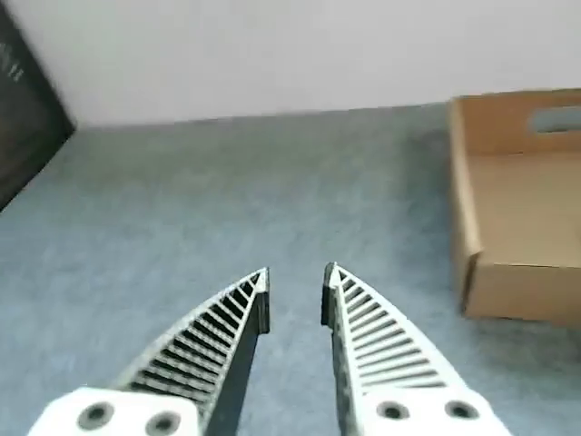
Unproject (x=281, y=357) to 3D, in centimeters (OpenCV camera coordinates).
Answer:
(-0.1, 9.8, 28.0)

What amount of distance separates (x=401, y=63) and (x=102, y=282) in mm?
379

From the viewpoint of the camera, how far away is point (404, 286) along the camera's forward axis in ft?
1.002

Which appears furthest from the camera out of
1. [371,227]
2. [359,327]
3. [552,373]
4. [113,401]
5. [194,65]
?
[194,65]

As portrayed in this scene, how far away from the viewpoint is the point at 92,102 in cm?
55.9

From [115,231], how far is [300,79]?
27.0 centimetres

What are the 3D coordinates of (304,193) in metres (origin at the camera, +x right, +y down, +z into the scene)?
(0.020, -0.018, 0.392)

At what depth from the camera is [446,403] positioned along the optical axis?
7.4 centimetres

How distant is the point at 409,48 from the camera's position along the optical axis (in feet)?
1.459

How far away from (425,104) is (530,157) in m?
0.133

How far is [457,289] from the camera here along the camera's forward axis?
0.936ft

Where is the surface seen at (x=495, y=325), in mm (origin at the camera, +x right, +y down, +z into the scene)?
(139, 74, 272)

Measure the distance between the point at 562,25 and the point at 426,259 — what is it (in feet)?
0.949

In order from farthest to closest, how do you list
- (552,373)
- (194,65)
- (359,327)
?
(194,65), (552,373), (359,327)

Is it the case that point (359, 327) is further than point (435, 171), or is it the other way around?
point (435, 171)

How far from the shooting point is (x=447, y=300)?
29.2 centimetres

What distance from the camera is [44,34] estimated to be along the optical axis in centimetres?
49.0

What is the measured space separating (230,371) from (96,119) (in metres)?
0.575

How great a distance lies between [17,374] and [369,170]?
0.339 m

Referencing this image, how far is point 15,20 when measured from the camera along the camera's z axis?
483 millimetres

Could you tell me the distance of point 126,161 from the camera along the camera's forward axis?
0.474 m

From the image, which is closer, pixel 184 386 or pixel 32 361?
pixel 184 386

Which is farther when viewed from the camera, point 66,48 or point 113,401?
point 66,48
